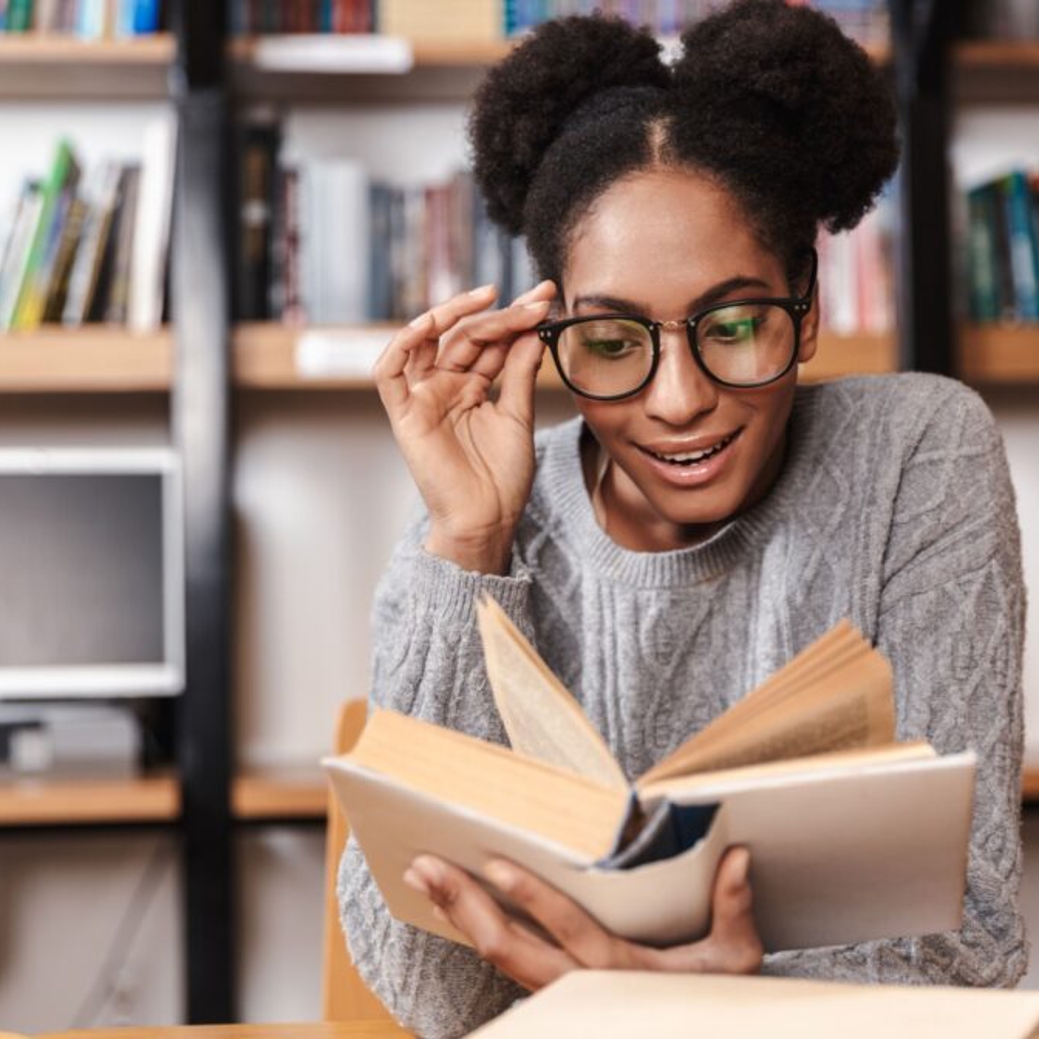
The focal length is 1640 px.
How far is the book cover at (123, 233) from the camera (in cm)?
249.8
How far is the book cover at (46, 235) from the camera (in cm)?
245.9
